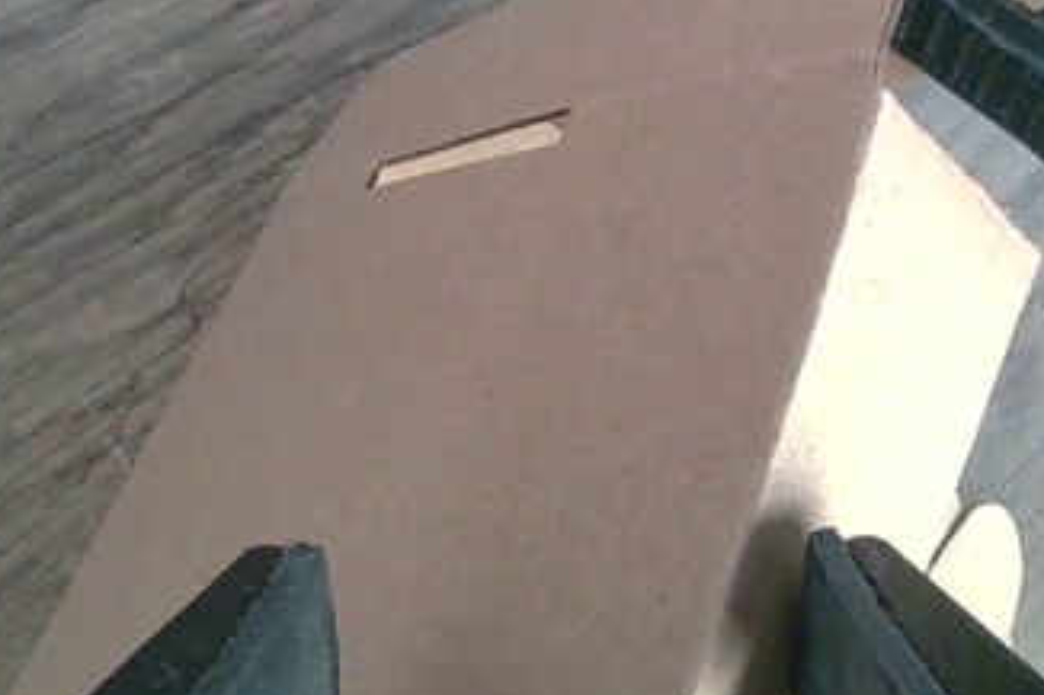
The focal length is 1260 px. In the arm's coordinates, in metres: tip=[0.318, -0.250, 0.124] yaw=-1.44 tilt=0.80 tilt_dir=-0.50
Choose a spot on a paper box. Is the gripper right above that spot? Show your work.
Paper box: at (619, 302)
Going straight down, the gripper lands at: (547, 613)
Gap right in the image ≈ 0.013 m
Gap up in the image ≈ 0.025 m
Image right, in the arm's axes = (cos(yaw), sin(yaw)) = (cos(-1.44), sin(-1.44)) = (0.130, -0.991)
Image up, in the arm's axes = (-sin(yaw), cos(yaw)) = (0.991, 0.130)
Move = gap right * image right + gap up * image up = 0.013 * (0.130, -0.991) + 0.025 * (0.991, 0.130) = (0.026, -0.010) m
Target = tip + move = (0.318, -0.250) + (0.026, -0.010) = (0.344, -0.260) m
Distance to move = sqrt(0.026^2 + (-0.010)^2) = 0.028 m
Lined up (within 0.02 m)? 0.028 >= 0.02, so no
